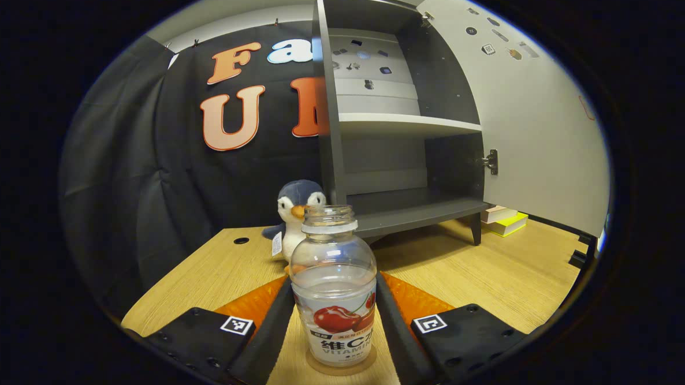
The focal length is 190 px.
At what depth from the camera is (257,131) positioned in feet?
2.111

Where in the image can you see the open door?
(530, 127)

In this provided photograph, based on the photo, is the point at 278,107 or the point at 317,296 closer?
the point at 317,296

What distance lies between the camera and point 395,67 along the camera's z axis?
53.5 centimetres

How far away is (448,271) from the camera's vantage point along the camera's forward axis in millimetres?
313

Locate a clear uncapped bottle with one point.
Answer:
(334,294)

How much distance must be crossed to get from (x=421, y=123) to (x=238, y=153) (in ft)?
2.205

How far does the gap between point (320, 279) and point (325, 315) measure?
0.109 feet

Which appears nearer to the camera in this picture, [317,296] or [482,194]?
[317,296]

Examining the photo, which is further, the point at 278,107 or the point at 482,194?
the point at 278,107

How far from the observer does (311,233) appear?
4.62 inches

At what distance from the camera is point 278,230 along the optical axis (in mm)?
386

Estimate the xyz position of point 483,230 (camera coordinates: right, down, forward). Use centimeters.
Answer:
(46.1, 13.6, 45.9)

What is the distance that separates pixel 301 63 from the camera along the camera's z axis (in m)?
0.625

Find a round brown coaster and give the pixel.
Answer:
[341, 370]

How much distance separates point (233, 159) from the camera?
2.135 ft

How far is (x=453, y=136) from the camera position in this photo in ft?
1.368

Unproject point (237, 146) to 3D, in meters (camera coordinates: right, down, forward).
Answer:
(-0.424, -0.213, 0.644)

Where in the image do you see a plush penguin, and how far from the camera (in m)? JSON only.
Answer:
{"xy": [296, 208], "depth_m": 0.332}

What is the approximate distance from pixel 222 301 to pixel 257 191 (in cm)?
52.8

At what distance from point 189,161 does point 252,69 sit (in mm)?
567
